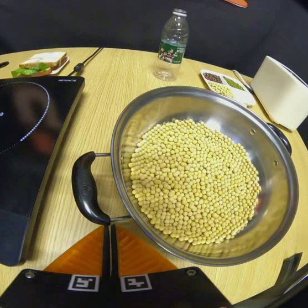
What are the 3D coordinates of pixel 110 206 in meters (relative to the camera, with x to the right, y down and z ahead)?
(-0.051, 0.076, 0.209)

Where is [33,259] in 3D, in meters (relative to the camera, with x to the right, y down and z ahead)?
(-0.130, 0.147, 0.138)

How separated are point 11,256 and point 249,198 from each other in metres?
0.323

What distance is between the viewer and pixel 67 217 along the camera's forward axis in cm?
18.4

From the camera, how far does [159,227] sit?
19.3cm

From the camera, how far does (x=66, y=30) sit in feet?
1.516

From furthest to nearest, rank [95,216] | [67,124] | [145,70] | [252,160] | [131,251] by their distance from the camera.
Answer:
[145,70]
[252,160]
[67,124]
[95,216]
[131,251]

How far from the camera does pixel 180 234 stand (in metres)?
0.195

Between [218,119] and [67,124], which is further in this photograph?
[218,119]

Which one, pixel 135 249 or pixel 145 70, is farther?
pixel 145 70

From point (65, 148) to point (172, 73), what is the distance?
0.330 m

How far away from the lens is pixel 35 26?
0.405 m

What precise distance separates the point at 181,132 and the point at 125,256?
9.10 inches

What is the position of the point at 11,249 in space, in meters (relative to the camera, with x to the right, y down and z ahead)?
(-0.126, 0.109, 0.103)

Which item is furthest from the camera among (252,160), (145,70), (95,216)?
(145,70)

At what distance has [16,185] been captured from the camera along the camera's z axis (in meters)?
0.143

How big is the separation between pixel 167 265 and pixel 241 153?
0.263 m

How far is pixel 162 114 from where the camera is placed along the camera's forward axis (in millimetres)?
278

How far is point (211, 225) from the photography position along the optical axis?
210mm

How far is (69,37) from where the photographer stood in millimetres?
492

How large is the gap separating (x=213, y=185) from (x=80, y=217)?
187 millimetres

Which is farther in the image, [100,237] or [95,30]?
[95,30]

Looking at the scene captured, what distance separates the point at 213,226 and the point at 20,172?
0.821ft
